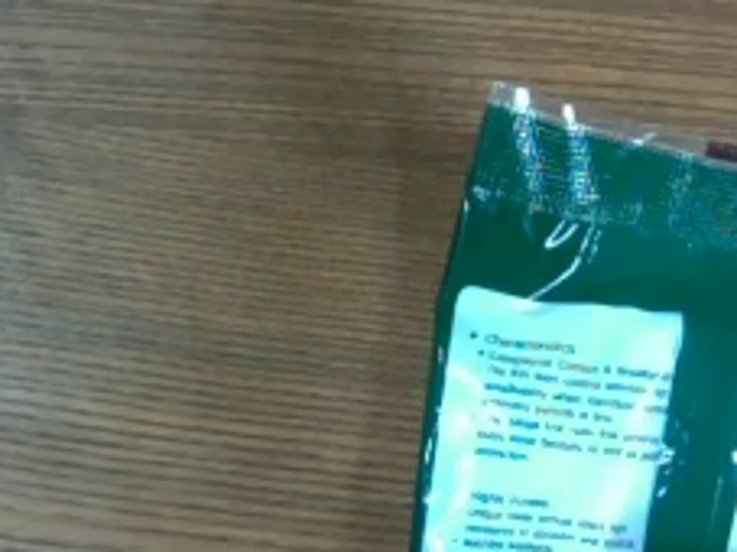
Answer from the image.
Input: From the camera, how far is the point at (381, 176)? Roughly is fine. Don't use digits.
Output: Twenty-five centimetres
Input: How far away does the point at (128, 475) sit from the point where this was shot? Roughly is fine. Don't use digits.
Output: Twenty-four centimetres
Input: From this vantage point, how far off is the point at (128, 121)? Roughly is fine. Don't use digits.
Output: Twenty-five centimetres
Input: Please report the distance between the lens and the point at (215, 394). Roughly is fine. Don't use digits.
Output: Twenty-four centimetres
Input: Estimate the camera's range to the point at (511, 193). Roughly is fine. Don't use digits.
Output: Twenty-three centimetres
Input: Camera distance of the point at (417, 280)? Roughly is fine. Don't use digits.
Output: Twenty-five centimetres
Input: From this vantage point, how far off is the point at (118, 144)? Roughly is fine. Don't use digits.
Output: Twenty-five centimetres
